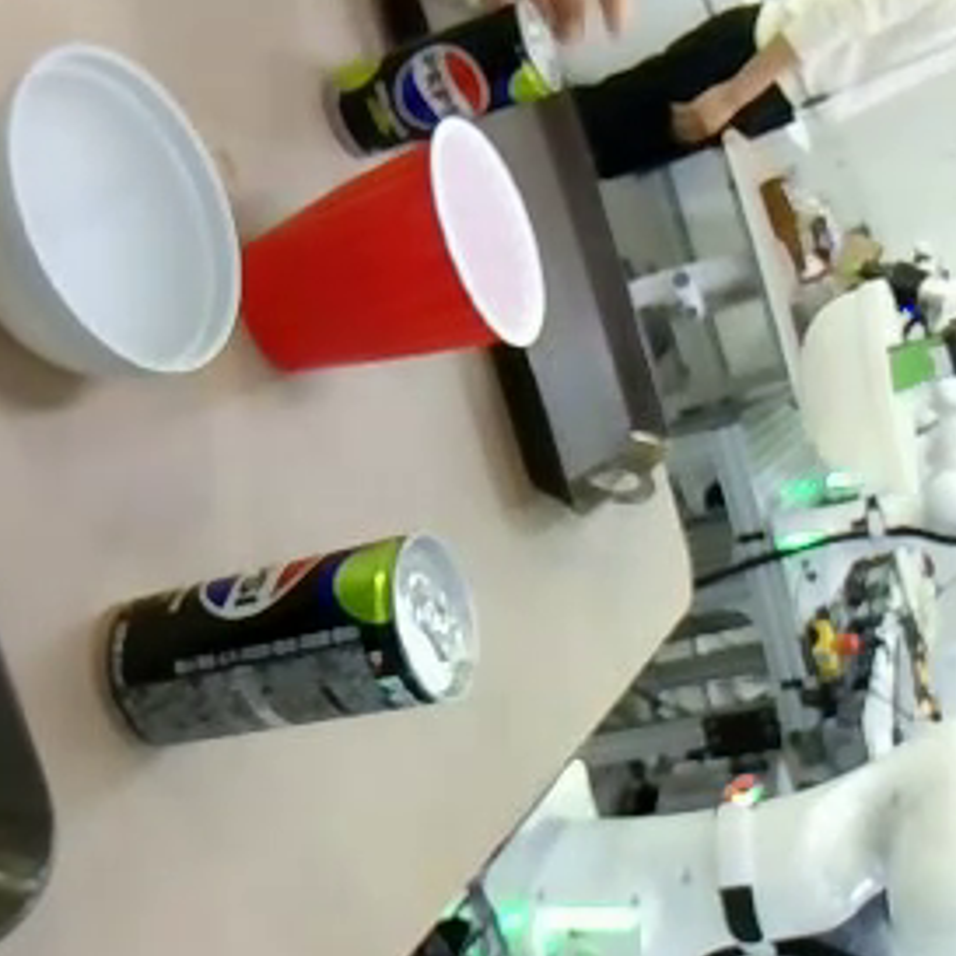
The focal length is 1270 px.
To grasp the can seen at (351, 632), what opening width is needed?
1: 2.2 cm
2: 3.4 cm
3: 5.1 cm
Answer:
3
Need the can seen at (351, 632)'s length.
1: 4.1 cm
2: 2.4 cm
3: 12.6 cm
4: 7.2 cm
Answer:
3
